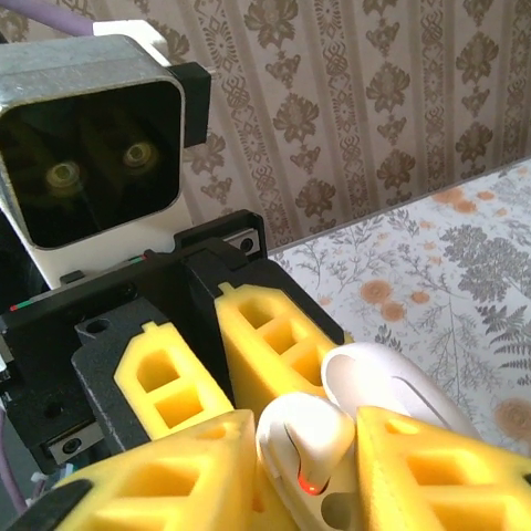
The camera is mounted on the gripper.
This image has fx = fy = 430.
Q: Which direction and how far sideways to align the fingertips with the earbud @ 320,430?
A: Right by 0.3 centimetres.
